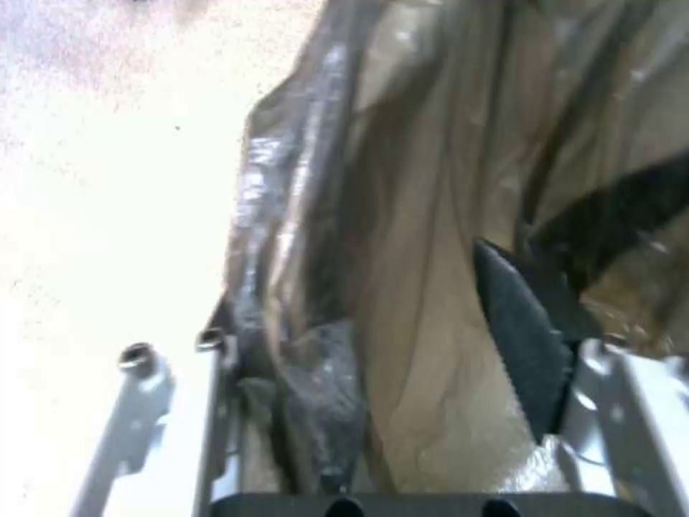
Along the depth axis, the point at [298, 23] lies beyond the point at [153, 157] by 6.6 cm.
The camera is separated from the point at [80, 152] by 32.6 cm.
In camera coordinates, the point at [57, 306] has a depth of 28.1 cm.
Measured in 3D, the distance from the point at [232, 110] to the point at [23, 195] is 19.0 cm.
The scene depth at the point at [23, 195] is 30.9 cm.
